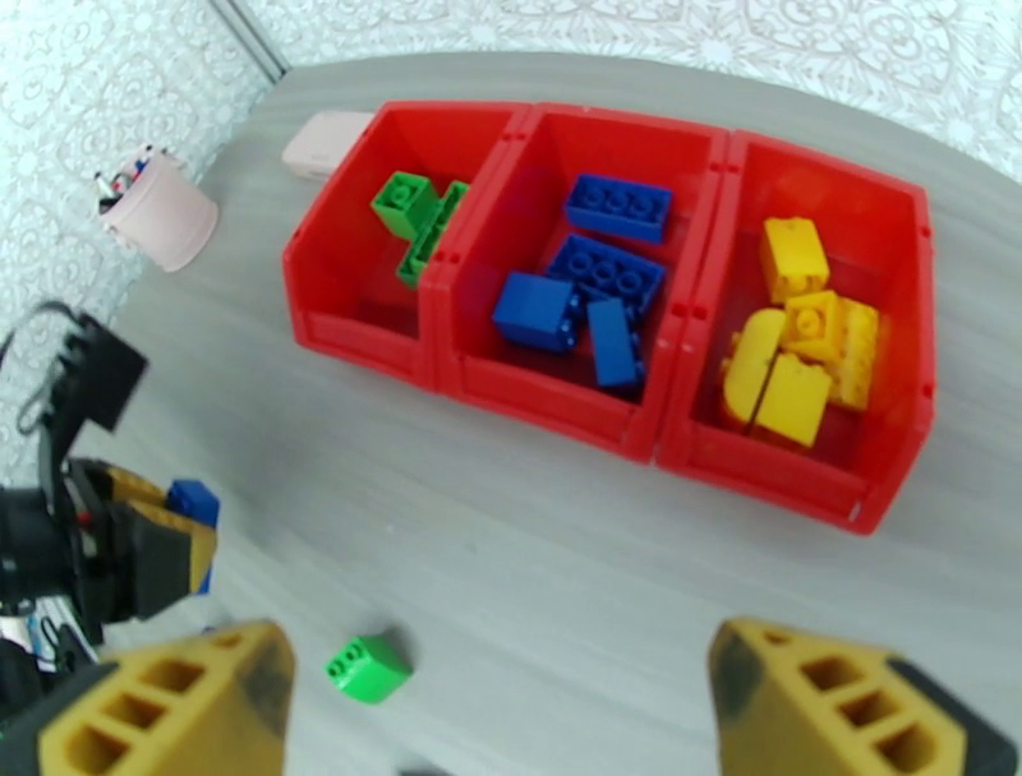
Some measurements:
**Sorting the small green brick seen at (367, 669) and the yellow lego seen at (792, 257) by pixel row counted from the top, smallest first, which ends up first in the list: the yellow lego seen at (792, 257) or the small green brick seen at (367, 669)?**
the yellow lego

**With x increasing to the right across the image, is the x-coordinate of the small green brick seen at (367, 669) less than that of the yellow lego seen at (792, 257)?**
yes

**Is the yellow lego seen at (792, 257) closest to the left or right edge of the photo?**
right

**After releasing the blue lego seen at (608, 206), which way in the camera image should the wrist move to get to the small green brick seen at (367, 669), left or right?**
left

